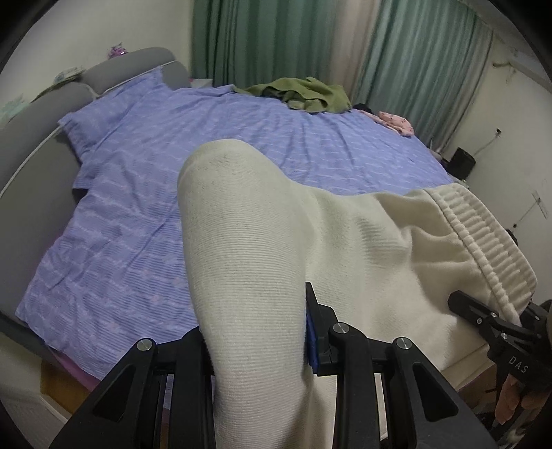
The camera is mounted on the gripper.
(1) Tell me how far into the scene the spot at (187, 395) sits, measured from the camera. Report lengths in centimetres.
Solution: 4.5 centimetres
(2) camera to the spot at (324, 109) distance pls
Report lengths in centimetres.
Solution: 110.6 centimetres
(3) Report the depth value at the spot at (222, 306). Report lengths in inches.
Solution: 2.8 inches
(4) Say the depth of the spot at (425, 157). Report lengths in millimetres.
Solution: 1098 millimetres
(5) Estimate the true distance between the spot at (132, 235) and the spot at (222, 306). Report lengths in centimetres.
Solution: 52.9 centimetres
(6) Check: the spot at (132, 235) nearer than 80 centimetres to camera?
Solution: yep
